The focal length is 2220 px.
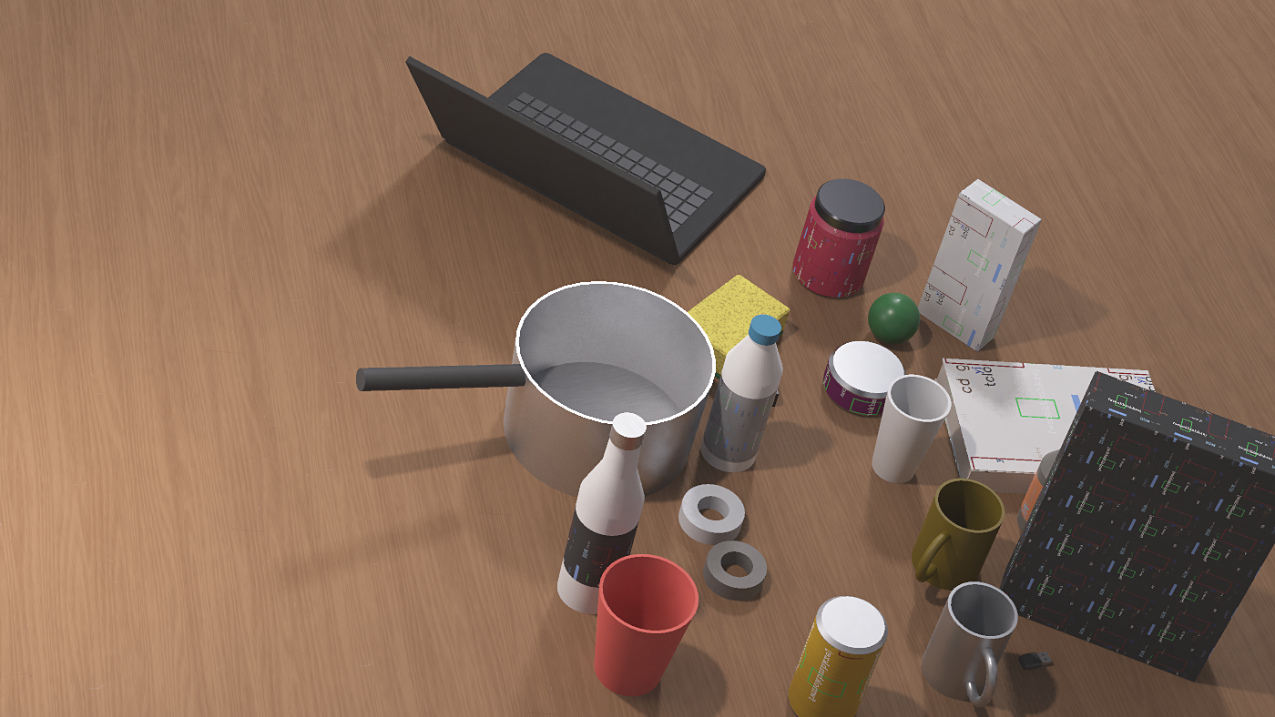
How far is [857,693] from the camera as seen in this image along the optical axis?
202.0 cm

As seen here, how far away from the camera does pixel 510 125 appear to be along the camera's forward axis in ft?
7.711

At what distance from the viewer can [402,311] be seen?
2.344m

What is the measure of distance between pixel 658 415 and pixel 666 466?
108 mm

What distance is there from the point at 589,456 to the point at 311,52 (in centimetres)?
73.7

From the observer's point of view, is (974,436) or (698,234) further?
(698,234)

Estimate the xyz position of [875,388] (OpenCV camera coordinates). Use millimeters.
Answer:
(250, 31, 2337)

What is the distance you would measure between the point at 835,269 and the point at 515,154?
37.4 centimetres

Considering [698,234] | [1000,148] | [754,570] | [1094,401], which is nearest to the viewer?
[1094,401]

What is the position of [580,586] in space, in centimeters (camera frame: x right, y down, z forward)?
(-5.3, 21.3, 207.6)

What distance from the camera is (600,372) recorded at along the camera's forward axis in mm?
2326

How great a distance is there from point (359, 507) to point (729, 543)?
36.0 centimetres

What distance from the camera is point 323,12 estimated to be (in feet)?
8.807

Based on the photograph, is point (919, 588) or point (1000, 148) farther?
point (1000, 148)

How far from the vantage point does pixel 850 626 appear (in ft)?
6.515

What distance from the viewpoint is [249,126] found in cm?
251.2

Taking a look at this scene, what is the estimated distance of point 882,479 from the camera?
2294 millimetres
